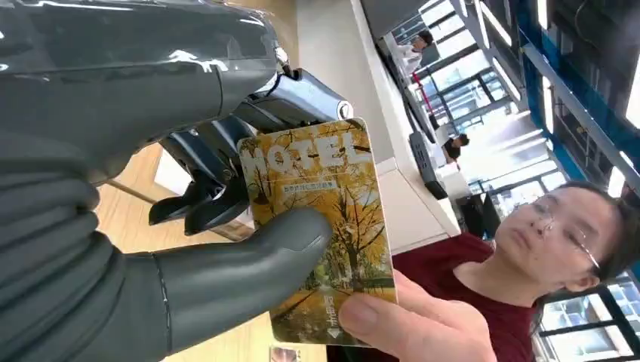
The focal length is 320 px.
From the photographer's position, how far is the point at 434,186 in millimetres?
382

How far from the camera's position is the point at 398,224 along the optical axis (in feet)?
1.524
